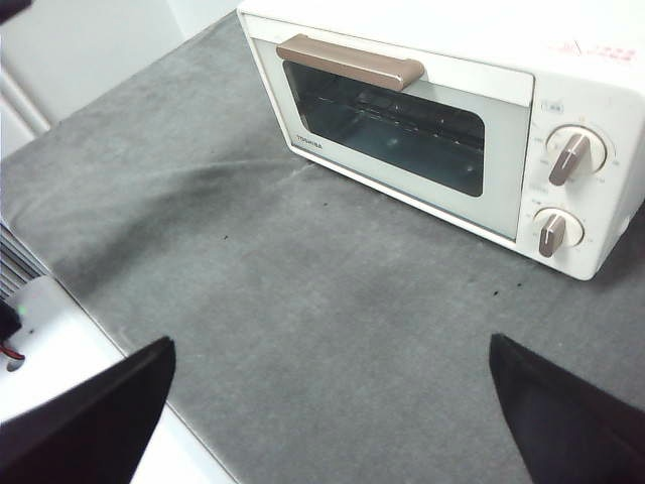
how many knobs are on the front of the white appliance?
there are two knobs.
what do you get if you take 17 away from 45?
it's 28
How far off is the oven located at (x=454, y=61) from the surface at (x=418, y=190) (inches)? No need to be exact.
6
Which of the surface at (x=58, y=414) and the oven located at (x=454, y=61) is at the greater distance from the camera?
oven located at (x=454, y=61)
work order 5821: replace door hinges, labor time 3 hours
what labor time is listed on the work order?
the labor time listed is 3 hours.
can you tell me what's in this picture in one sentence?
a white toaster oven with a brown handle sits on a gray surface, with dark gripper fingers at the bottom of the view.
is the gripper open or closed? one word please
open
